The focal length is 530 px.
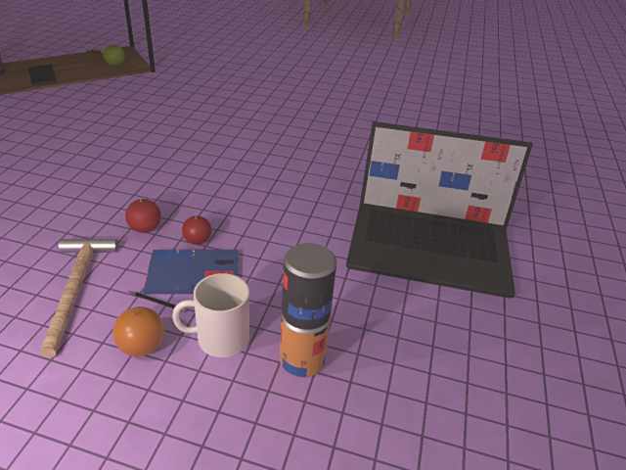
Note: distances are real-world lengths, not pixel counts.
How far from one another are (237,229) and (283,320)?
1.272ft

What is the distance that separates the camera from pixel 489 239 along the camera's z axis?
1151 mm

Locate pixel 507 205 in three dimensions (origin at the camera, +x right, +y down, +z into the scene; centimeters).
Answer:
(40.8, -6.3, 115.8)

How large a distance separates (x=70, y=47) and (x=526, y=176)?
1.662 metres

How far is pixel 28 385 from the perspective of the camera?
0.794m

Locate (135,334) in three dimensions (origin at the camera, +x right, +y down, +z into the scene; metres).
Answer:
(-0.275, 0.154, 0.809)

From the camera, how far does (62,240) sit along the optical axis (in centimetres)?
103.0

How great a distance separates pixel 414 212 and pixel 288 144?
0.432 meters

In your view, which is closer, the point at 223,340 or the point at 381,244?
the point at 223,340

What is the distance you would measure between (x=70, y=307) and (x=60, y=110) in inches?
34.49

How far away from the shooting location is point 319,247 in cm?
76.0

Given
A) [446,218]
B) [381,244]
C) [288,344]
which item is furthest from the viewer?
[446,218]

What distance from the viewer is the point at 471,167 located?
1.134m

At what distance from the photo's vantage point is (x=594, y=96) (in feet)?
6.016

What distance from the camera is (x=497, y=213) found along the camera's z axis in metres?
1.171

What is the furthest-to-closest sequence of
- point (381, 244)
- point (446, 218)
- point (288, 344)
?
1. point (446, 218)
2. point (381, 244)
3. point (288, 344)

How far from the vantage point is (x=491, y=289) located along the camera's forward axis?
40.46 inches

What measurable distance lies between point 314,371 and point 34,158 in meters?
0.953

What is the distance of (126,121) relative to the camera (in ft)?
4.940

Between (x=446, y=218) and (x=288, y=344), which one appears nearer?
(x=288, y=344)

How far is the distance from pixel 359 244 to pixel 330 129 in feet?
1.764

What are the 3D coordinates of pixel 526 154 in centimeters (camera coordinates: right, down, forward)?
(42.6, -16.1, 110.3)
